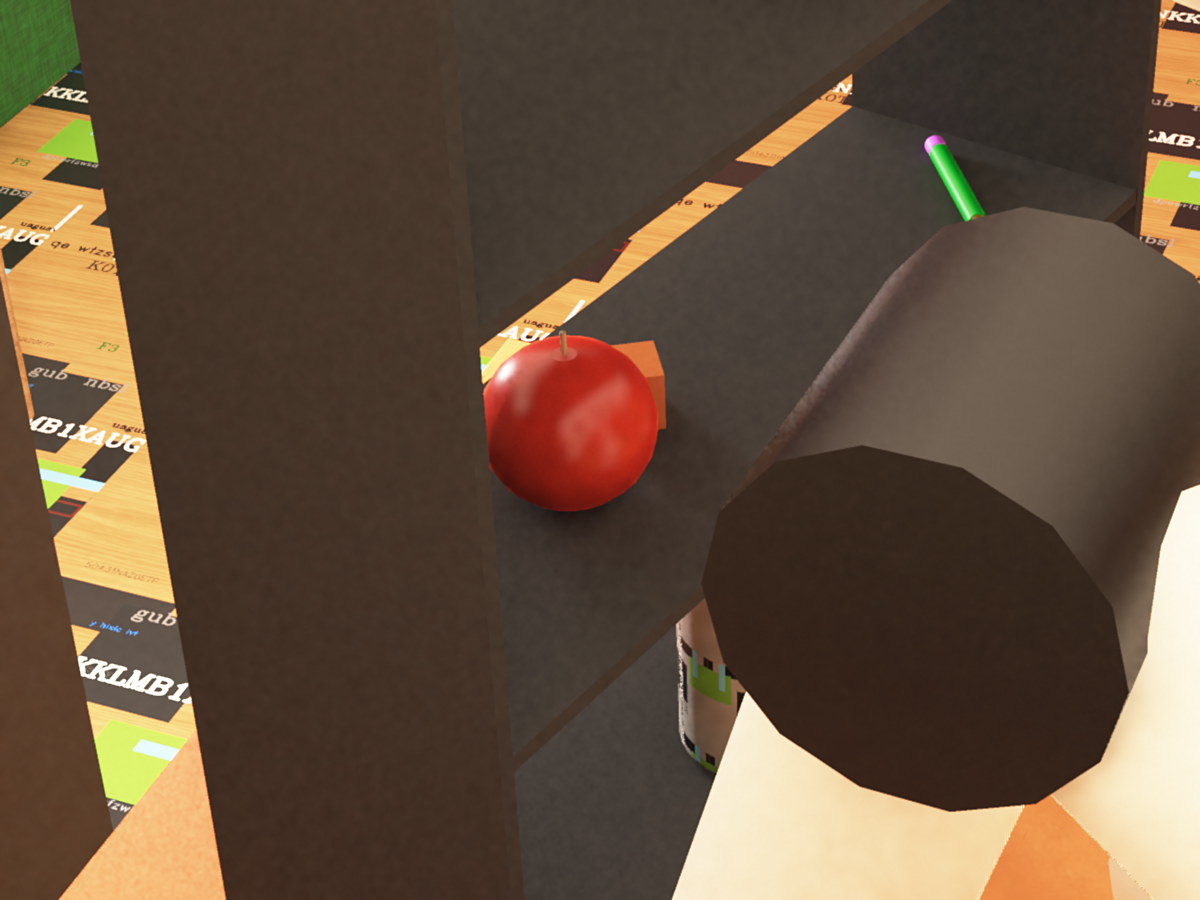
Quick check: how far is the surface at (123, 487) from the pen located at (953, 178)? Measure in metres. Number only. 1.87
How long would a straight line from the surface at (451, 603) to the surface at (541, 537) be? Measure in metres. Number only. 0.14
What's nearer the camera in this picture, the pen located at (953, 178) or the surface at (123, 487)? pen located at (953, 178)
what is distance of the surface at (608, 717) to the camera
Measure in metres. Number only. 1.21
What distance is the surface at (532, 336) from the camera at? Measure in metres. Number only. 3.17
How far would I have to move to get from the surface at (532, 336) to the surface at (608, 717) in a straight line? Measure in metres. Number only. 1.98
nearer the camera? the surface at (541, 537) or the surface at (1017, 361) surface at (1017, 361)
